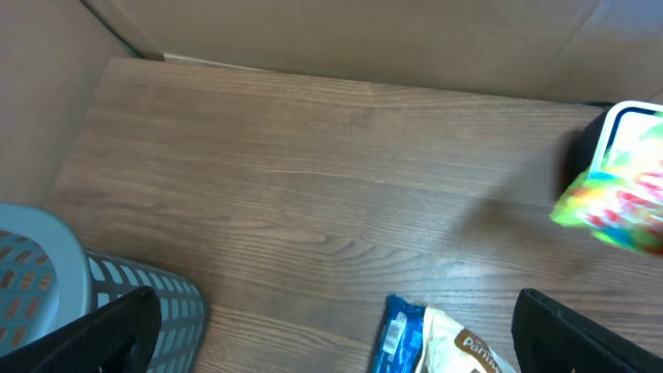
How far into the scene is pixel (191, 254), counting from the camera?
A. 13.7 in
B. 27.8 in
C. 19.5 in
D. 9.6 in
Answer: C
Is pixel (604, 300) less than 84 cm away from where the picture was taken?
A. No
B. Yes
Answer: B
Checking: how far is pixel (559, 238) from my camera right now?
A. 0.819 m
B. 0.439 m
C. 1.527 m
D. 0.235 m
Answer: B
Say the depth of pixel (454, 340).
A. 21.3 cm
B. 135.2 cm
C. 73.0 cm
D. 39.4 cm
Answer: D
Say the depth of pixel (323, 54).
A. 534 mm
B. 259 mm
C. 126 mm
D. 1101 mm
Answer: A
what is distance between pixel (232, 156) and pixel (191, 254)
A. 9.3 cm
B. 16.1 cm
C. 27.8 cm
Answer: B
